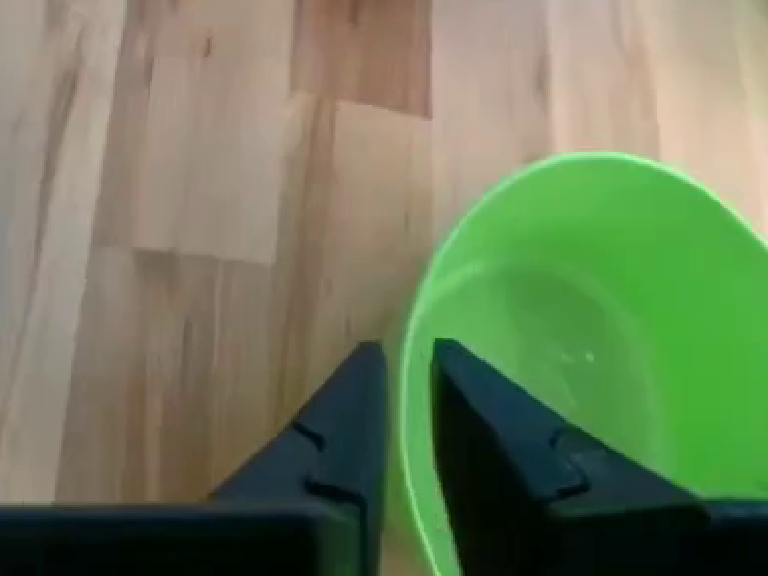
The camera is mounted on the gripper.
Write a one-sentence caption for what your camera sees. A robot gripper's dark fingers straddle the rim of a bright green, round container on a wooden surface.
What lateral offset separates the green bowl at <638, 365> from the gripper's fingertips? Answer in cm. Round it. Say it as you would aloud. right seven centimetres
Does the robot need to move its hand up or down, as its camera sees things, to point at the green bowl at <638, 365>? down
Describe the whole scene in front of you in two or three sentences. A bright green, bowl-like container sits on a surface of light and darker brown wood strips. My two dark gripper fingers reach in from the bottom of the view, with one on each side of the container's left rim. The container looks empty apart from a few small bright specks that may be reflections.
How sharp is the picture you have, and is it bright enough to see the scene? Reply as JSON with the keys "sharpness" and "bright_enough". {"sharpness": "somewhat blurry", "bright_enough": true}
